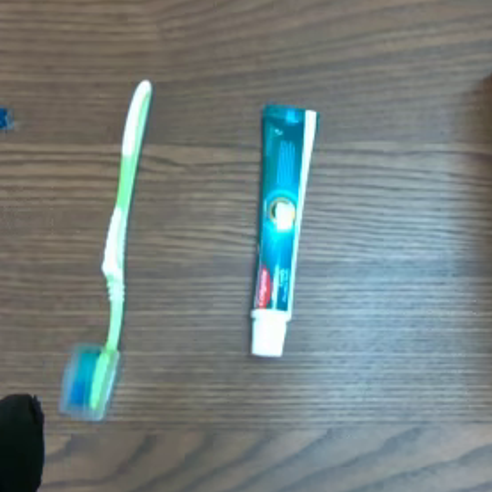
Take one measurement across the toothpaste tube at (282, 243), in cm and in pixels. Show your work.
Real size ≈ 14.4 cm
Endpoints: (275, 355), (291, 107)
Size in pixels = √((291 − 275)² + (355 − 107)²) = 249 px
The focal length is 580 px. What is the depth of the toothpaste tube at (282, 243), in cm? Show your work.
Depth = focal length × real size / size in pixels = 580 × 14.4 / 249 = 33.5 cm
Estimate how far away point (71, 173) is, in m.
0.330
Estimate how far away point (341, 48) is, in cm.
36.4
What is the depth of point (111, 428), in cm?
29.7
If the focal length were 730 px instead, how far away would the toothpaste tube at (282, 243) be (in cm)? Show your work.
Depth = focal length × real size / size in pixels = 730 × 14.4 / 249 = 42.2 cm
